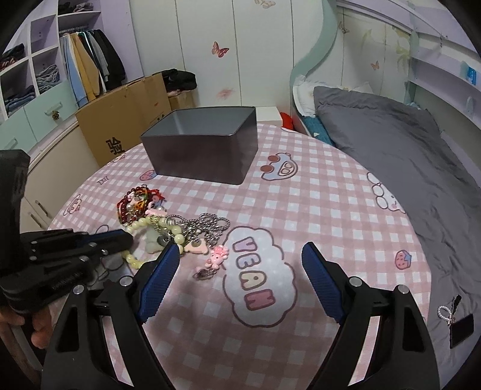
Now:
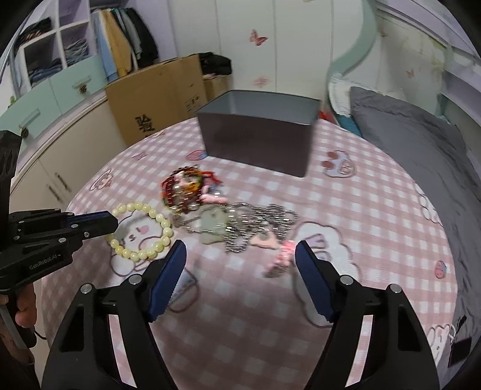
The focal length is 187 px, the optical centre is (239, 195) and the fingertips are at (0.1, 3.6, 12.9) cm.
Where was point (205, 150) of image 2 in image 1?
[154, 169]
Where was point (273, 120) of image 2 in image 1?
[201, 135]
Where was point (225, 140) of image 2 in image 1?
[169, 158]
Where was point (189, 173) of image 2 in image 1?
[139, 192]
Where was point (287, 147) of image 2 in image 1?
[218, 158]
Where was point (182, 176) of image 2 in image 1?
[133, 196]
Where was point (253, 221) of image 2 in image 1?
[187, 231]
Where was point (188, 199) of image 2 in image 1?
[136, 215]
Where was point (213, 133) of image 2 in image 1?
[157, 154]
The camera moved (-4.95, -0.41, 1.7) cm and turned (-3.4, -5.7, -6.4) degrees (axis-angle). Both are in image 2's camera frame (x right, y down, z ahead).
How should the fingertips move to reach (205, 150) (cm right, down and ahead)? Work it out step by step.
Match in image 1: (154, 169)
Lens distortion: too large to triangulate
Depth by eye ≈ 25.4 cm
Right of the camera ≈ -4.9 cm
Down from the camera ≈ -6.3 cm
Offset = (right, down, depth) - fingertips = (-4.9, -6.3, 25.4) - (0.1, 3.6, 12.9) = (-5.0, -9.9, 12.5) cm
If I closed now, would that point be between the fingertips? no
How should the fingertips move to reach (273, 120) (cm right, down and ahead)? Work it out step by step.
Match in image 1: (201, 135)
Lens distortion: too large to triangulate
Depth by eye ≈ 17.3 cm
Right of the camera ≈ 3.4 cm
Down from the camera ≈ -7.5 cm
Offset = (right, down, depth) - fingertips = (3.4, -7.5, 17.3) - (0.1, 3.6, 12.9) = (3.3, -11.1, 4.4) cm
If I closed now, would that point be between the fingertips? no
